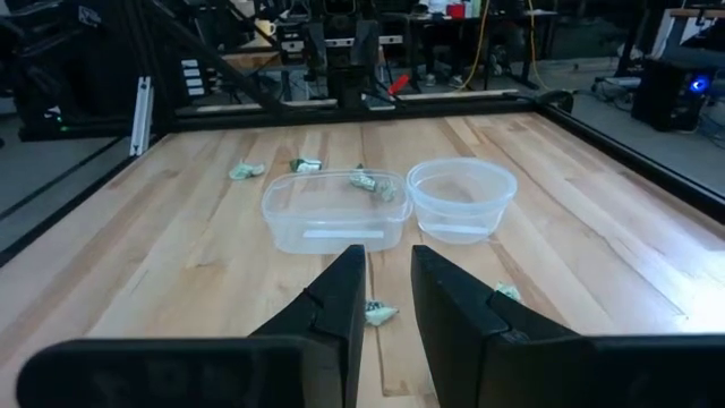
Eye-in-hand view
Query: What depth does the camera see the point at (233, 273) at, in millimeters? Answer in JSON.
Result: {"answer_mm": 337}
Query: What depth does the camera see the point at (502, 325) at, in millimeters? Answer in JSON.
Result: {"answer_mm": 62}
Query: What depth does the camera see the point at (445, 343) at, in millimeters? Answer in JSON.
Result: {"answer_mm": 79}
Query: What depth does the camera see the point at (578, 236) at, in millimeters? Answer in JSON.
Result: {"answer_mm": 360}
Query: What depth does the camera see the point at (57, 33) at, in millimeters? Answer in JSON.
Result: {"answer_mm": 706}
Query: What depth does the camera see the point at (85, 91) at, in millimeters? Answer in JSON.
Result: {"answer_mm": 715}
